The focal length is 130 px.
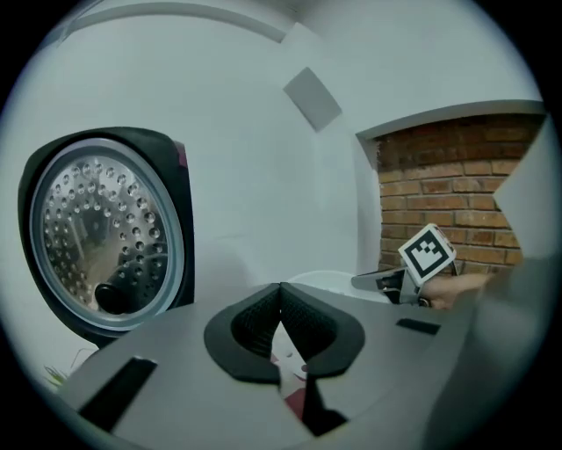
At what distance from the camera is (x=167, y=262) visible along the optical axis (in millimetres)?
121

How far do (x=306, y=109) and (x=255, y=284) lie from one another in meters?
0.676

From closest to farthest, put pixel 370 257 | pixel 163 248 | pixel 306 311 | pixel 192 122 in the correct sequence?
1. pixel 306 311
2. pixel 163 248
3. pixel 192 122
4. pixel 370 257

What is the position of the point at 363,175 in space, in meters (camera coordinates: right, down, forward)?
(0.317, -0.176, 0.433)

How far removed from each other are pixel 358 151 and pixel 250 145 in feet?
1.281

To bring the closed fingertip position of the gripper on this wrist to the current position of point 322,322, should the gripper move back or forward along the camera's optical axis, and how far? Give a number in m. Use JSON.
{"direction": "back", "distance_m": 0.047}

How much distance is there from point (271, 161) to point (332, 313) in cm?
41.5

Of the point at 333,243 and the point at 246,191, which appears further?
the point at 333,243

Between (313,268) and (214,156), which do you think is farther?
(313,268)

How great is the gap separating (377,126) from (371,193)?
0.837ft

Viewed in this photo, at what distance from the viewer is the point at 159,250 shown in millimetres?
116

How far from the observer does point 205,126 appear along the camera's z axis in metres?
0.277

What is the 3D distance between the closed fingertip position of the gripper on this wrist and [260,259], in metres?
0.287

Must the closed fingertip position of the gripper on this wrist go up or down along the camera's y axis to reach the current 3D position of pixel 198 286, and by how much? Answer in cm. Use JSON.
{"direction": "down", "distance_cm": 11.2}

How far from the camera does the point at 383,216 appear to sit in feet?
1.592

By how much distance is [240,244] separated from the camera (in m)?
0.349

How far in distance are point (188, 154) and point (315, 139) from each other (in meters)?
0.481

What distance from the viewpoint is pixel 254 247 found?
0.372 meters

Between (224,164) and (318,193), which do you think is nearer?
(224,164)

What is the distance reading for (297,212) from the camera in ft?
1.494

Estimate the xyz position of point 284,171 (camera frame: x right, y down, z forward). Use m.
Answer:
(0.017, -0.167, 0.422)

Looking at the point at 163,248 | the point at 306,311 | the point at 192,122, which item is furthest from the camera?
the point at 192,122

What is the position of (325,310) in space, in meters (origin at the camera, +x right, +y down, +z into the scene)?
(0.026, 0.050, 0.065)

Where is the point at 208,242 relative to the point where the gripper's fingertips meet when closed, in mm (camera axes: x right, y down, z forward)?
(-184, -3, 193)

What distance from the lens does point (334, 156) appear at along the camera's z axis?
1.489 ft

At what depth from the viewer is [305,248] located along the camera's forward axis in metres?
0.481

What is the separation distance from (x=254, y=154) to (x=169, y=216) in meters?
0.316
